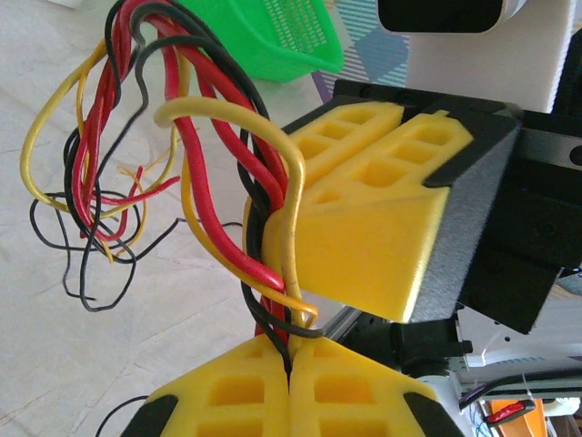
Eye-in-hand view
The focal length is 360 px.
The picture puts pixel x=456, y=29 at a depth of 11.3 cm.
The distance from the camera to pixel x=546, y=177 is 10.9 cm.
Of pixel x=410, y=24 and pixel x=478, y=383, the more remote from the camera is pixel x=478, y=383.
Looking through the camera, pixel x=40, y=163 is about 26.8 cm away.
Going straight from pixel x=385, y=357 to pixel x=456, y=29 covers 40.6 cm.
